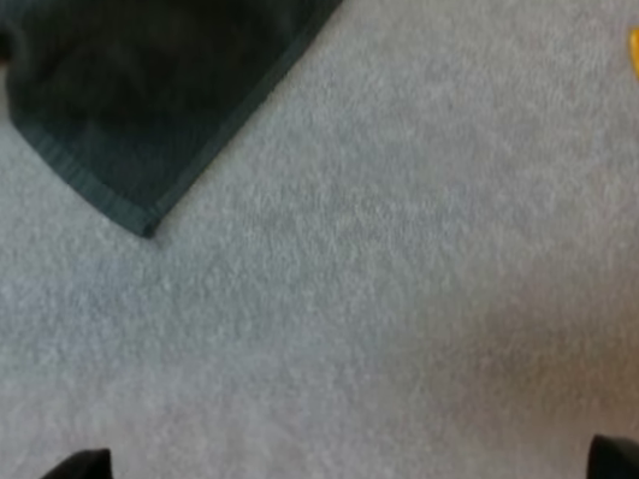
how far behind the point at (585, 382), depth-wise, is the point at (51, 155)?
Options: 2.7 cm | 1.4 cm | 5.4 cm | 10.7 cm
5.4 cm
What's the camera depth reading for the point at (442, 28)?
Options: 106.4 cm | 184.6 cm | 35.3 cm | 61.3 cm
35.3 cm
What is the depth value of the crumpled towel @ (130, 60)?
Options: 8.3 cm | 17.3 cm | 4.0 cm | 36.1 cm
36.1 cm
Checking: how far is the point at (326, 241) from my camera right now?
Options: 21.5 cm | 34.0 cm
34.0 cm
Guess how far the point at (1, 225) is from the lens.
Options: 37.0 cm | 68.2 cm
37.0 cm
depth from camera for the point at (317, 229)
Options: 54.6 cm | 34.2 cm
34.2 cm
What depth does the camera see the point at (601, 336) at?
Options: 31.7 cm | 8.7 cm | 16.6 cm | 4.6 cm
31.7 cm
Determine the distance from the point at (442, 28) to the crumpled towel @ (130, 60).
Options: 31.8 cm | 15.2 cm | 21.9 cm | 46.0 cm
15.2 cm
